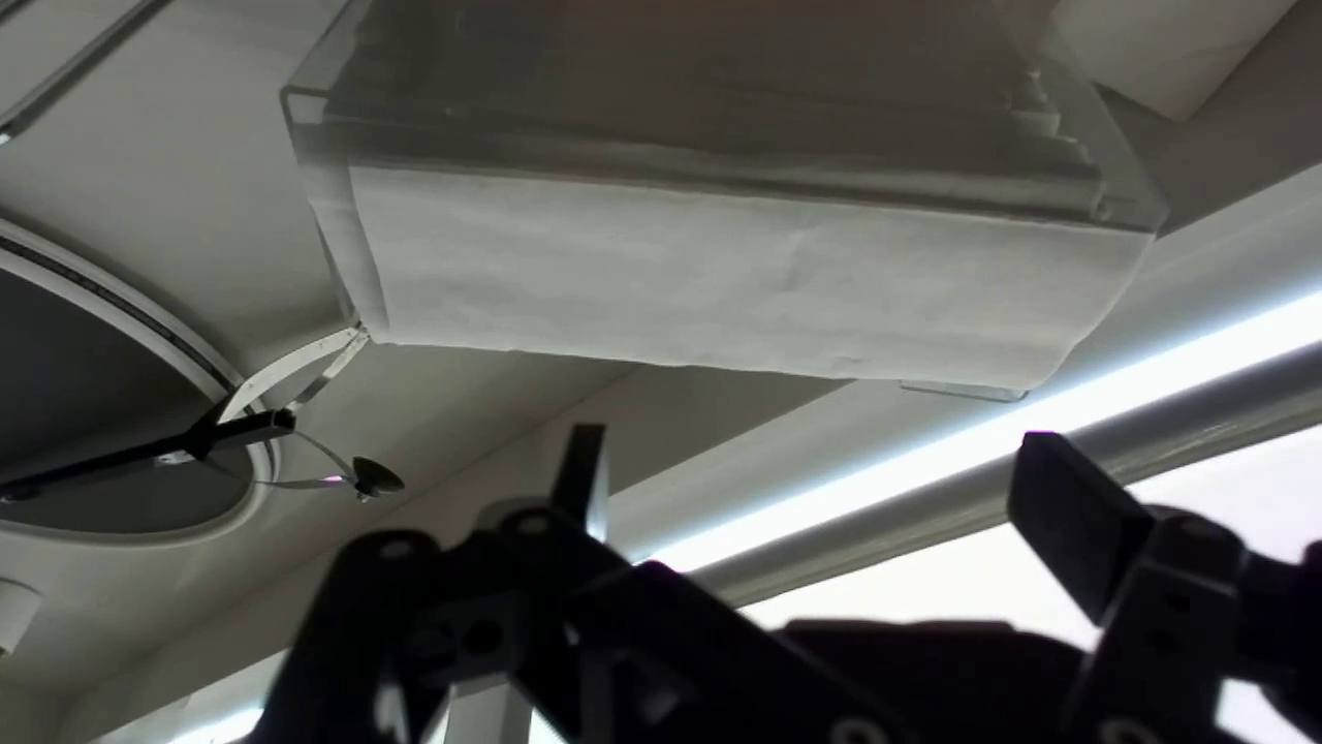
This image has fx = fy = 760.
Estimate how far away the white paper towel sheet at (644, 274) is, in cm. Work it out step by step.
Physical size ~ 24.9 cm
Endpoints: (330, 249), (1105, 312)
Apparent size = sqrt((1105 - 330)**2 + (312 - 249)**2) = 778 px
Depth = focal length * physical size / apparent size = 760 * 24.9 / 778 = 24.3 cm
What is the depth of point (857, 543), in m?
0.477
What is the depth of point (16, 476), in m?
0.659
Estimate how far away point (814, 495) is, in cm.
50.8
